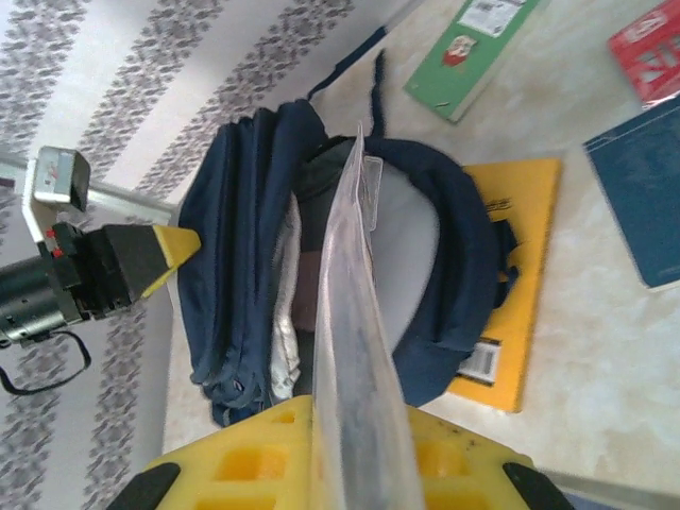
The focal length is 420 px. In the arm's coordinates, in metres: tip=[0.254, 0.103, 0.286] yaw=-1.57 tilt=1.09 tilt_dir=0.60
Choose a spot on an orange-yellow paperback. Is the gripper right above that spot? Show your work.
Orange-yellow paperback: pixel (521, 266)
Spot straight below the gripper: (651, 417)
Error right in the picture ~ -0.060 m
Error up in the picture ~ 0.117 m
Picture right, in the arm's axes = (cos(yaw), sin(yaw)) = (cos(-1.57), sin(-1.57)) = (0.001, -1.000)
Picture up, in the arm's axes = (-sin(yaw), cos(yaw)) = (1.000, 0.001)
Move = error right * picture right + error up * picture up = -0.060 * (0.001, -1.000) + 0.117 * (1.000, 0.001) = (0.117, 0.060) m
Goal = tip + move = (0.254, 0.103) + (0.117, 0.060) = (0.371, 0.163) m
Distance to move = sqrt(0.117**2 + 0.060**2) = 0.131 m
Lined up (within 0.02 m)? 0.131 >= 0.02, so no
